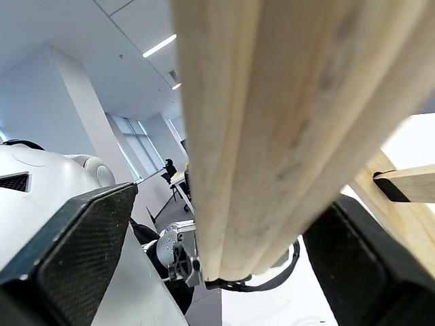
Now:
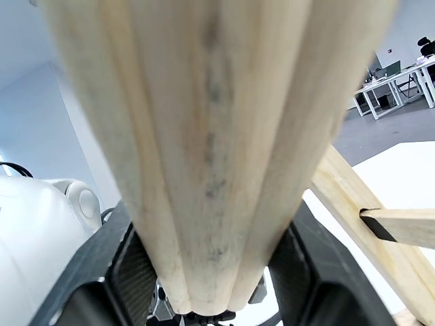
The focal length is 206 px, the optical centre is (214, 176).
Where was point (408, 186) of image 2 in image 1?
[424, 156]
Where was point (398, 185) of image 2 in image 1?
[414, 156]
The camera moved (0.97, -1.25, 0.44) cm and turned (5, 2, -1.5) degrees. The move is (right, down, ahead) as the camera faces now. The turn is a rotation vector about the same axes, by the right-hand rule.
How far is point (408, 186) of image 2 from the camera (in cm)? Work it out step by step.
Same point in image 1: (424, 156)
Lens distortion: small
Corrected for the turn = (424, 156) rotated by (-5, -2, 1.5) degrees = (409, 180)
Parallax in y = 180 − 186 = -6 px, too small to triangulate
Depth by eye ≈ 42.6 cm
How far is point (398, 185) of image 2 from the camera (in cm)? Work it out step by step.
Same point in image 1: (414, 156)
Lens distortion: small
Corrected for the turn = (414, 156) rotated by (-5, -2, 1.5) degrees = (400, 179)
Parallax in y = 179 − 185 = -6 px, too small to triangulate
Depth by eye ≈ 44.7 cm
